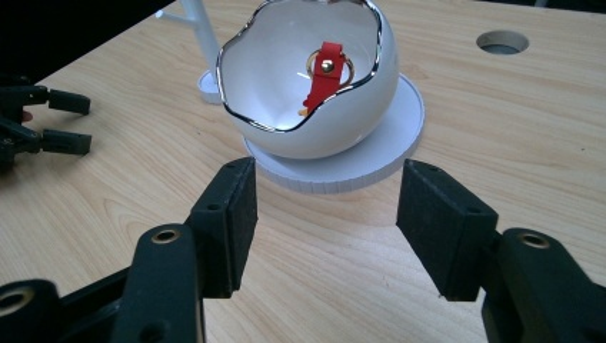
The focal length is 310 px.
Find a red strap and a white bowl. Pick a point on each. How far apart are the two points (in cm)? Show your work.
Red strap: pixel (326, 79), depth ~ 18.4 cm
White bowl: pixel (262, 70), depth ~ 27.9 cm
Gap across the image ~ 6.2 cm
Depth gap = 27.9 - 18.4 = 9.5 cm
Total distance = sqrt(gap across the image**2 + depth gap**2) = sqrt(6.2**2 + 9.5**2) = 11.3 cm
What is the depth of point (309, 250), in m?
0.221
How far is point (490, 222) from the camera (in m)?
0.072
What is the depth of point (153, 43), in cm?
47.9
